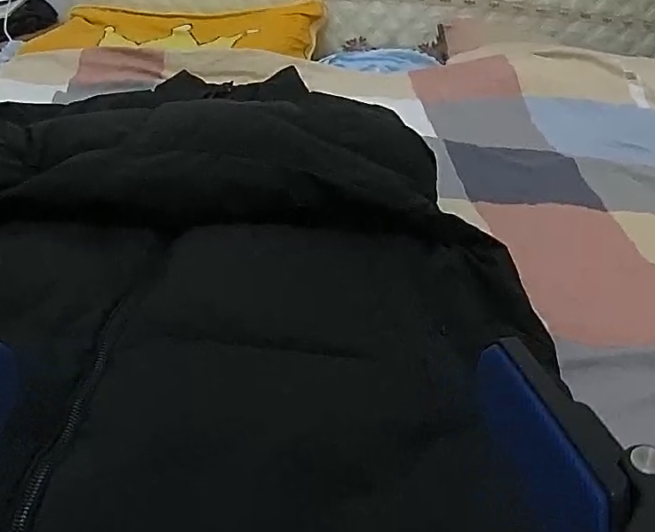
Q1. How far from the camera would you say the point at (366, 214) is? Use a full sentence.
A1. Relative to the camera, the point at (366, 214) sits at a depth of 45.2 centimetres.

Q2. Which has more distance from the camera: the point at (139, 336) or the point at (487, 327)? Use a full sentence.
A2. When the point at (487, 327) and the point at (139, 336) are compared by camera distance, the farther is the point at (487, 327).

Q3. What's the range from the camera to the point at (196, 493)? Use a full sentence.
A3. The distance between the lens and the point at (196, 493) is 22.6 centimetres.

Q4. Range to the point at (321, 350)? Use a full sentence.
A4. The point at (321, 350) is at a depth of 31.9 centimetres.

